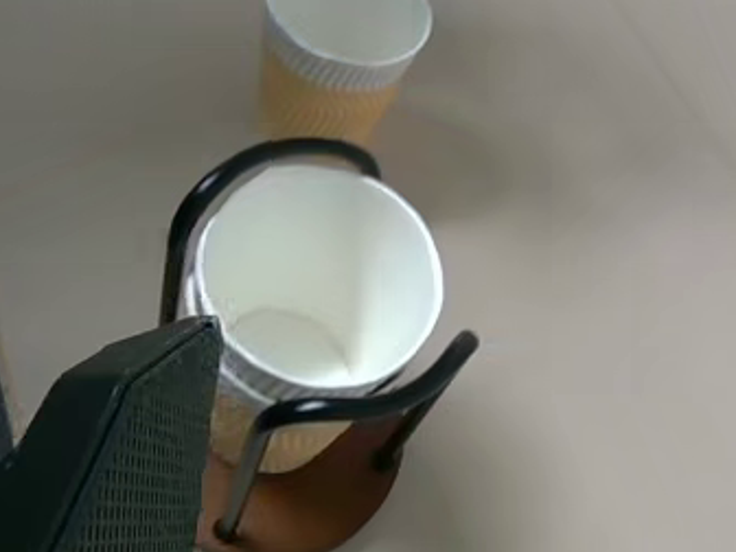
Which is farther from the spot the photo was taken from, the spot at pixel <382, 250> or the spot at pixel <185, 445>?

spot at pixel <382, 250>

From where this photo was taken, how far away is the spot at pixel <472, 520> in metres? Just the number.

0.331

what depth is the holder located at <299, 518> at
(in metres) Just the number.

0.313

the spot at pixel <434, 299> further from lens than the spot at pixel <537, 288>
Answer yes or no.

no

